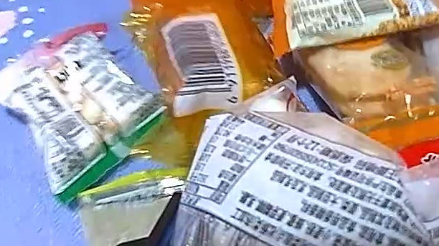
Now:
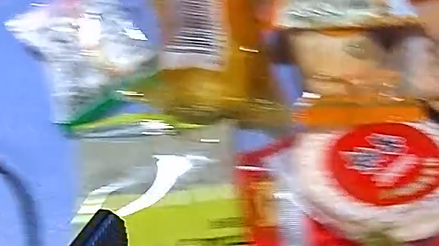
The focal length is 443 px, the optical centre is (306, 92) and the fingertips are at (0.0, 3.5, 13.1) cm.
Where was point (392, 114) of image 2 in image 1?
out of view
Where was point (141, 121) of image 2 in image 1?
[157, 179]
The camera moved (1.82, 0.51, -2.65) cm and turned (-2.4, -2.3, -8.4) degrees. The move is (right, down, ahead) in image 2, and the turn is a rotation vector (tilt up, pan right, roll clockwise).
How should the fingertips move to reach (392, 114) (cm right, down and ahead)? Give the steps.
Match in image 1: out of view, so can't triangulate
Depth ≈ 19.1 cm
Right of the camera = (x − centre x) × depth / focal length = (392 − 306) × 19.1 / 443 = 3.7 cm
Down from the camera = (y − centre y) × depth / focal length = (114 − 92) × 19.1 / 443 = 0.9 cm
Offset = (right, down, depth) − fingertips = (3.7, 0.9, 19.1) − (0.0, 3.5, 13.1) = (3.7, -2.6, 6.0) cm
Would closing now pinch that exact spot? no
